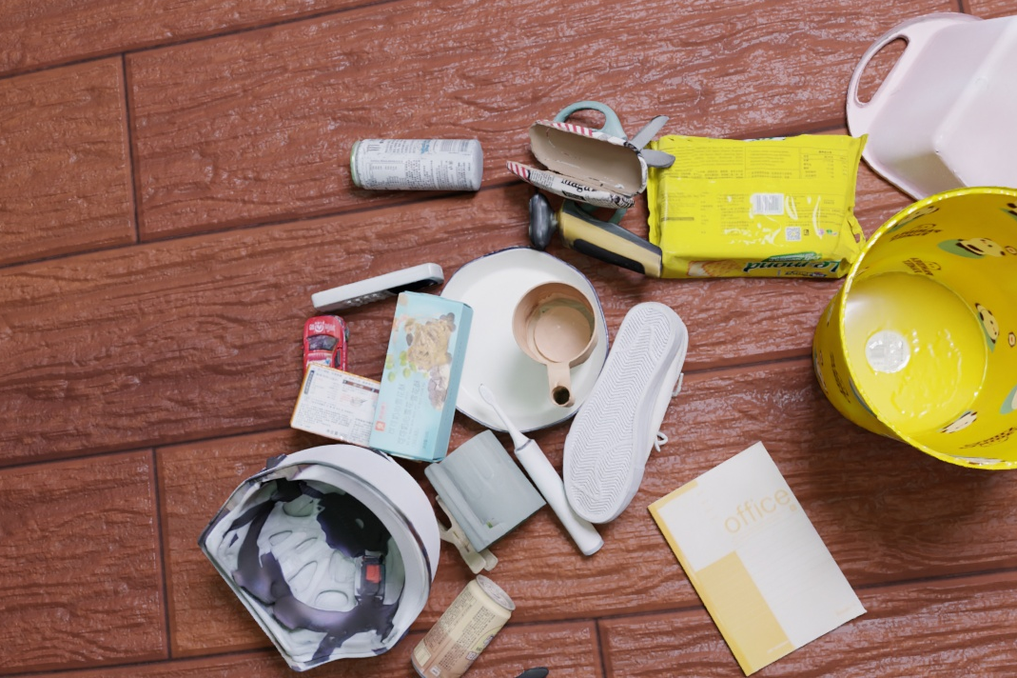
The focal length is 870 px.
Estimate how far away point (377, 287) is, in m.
0.992
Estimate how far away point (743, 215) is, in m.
0.917
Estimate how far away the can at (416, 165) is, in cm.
101.2
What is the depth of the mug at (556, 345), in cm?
89.9
